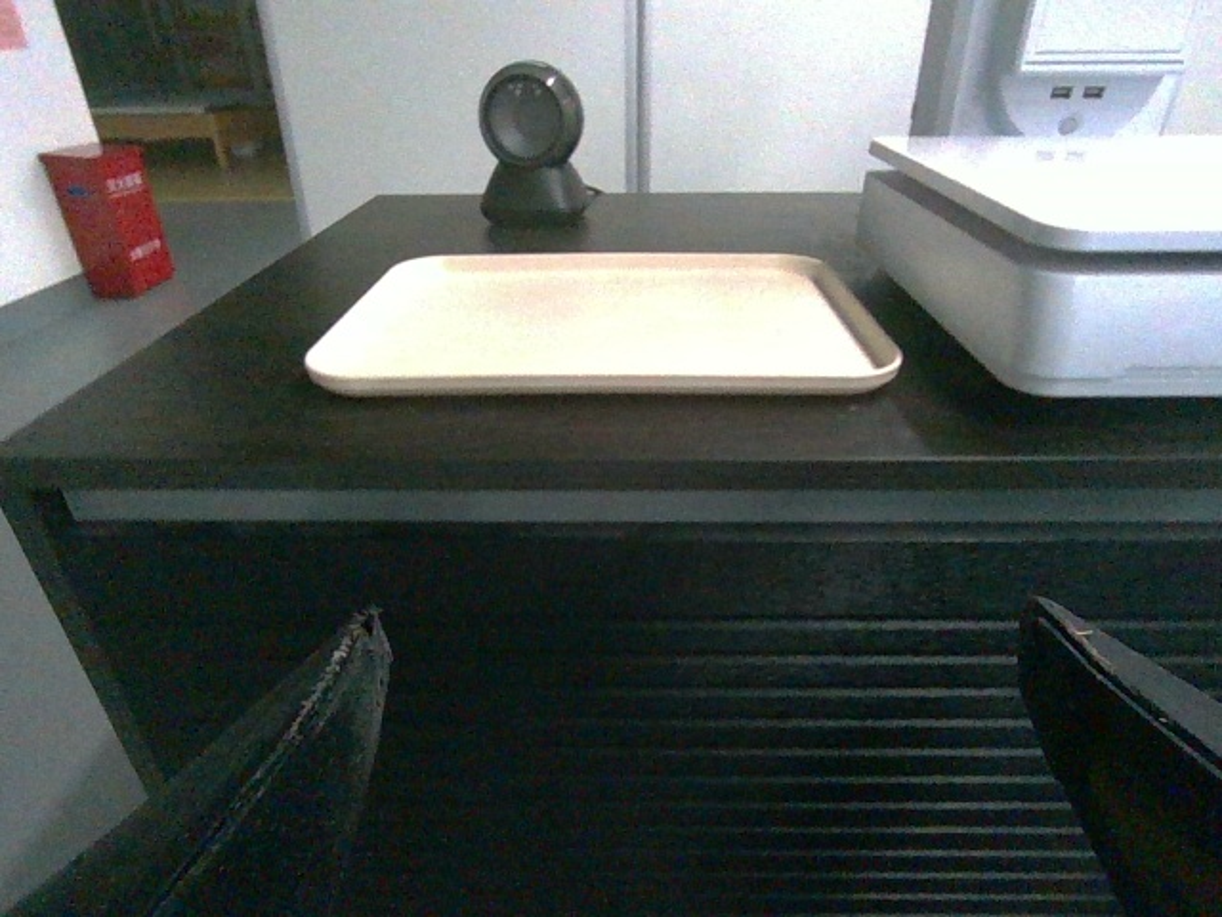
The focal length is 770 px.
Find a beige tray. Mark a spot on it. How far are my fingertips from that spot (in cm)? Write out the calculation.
Where the fingertips would meet: at (697, 648), depth ≈ 10.0 cm
Beige tray: at (464, 323), depth ≈ 47.6 cm
Ahead = object depth − fingertip depth = 47.6 − 10.0 = 37.6 cm
Right of the fingertips ≈ -11.2 cm
Down from the fingertips ≈ -11.7 cm
Total distance = √(ahead² + right² + down²) = √(37.6² + (-11.2)² + (-11.7)²) = 40.9 cm
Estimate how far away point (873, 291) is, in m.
0.522
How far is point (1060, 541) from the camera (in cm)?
33.6
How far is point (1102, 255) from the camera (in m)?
0.315
